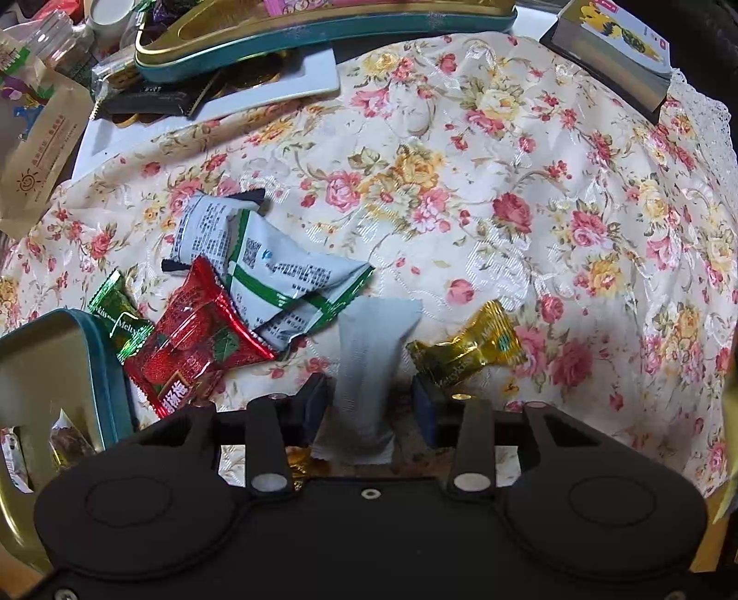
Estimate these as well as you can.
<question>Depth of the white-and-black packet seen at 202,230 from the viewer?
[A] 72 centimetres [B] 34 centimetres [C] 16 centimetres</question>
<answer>C</answer>
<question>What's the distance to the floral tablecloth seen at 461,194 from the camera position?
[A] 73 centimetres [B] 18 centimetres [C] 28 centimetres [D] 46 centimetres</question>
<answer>B</answer>
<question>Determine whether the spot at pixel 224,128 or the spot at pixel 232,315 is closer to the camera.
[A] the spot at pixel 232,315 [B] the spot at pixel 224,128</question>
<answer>A</answer>
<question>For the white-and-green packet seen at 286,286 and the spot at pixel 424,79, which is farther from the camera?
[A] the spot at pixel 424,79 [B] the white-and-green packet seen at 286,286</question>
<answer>A</answer>
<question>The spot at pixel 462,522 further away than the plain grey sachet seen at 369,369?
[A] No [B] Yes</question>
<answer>A</answer>
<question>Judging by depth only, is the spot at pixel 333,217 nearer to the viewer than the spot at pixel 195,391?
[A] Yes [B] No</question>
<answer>B</answer>
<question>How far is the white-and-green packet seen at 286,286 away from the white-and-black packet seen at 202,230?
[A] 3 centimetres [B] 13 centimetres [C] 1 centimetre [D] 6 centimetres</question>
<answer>D</answer>
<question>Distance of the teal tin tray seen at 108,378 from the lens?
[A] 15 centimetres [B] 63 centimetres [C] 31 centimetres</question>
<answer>A</answer>
